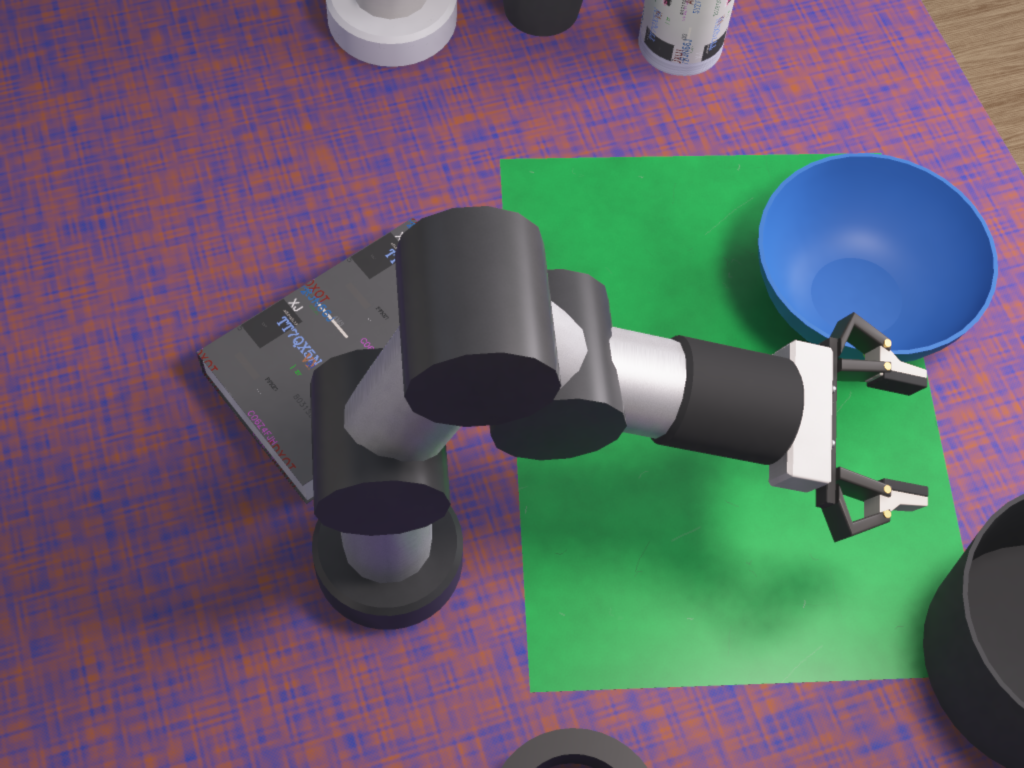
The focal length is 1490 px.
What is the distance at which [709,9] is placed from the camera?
115.0cm

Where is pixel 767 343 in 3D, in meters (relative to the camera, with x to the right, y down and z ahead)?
(0.188, -0.030, 1.099)

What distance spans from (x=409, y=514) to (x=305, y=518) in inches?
7.89

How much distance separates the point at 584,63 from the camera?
1.219 m

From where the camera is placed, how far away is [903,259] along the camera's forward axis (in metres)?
1.129

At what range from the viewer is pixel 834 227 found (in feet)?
3.717

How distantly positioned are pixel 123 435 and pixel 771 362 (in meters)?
0.462

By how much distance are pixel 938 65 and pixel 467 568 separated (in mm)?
590

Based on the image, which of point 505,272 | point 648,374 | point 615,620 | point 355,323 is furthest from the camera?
point 355,323

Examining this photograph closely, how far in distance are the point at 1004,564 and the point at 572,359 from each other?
1.331 ft

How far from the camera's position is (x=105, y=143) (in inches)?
45.71

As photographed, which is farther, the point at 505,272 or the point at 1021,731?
the point at 1021,731

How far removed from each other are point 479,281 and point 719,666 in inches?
15.53

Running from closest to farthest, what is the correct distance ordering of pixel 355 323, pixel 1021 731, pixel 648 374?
pixel 648 374, pixel 1021 731, pixel 355 323

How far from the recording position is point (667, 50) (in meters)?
1.195

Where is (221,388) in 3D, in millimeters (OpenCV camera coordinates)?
(-205, 3, 1052)

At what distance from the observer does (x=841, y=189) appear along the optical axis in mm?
1122

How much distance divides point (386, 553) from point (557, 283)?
212 mm

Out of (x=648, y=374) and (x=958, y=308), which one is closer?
(x=648, y=374)

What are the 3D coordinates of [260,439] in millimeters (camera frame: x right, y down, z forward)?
(-175, 39, 1039)

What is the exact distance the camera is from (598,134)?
1185mm

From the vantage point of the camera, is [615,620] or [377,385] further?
[615,620]

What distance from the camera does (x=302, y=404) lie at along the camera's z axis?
1024 millimetres
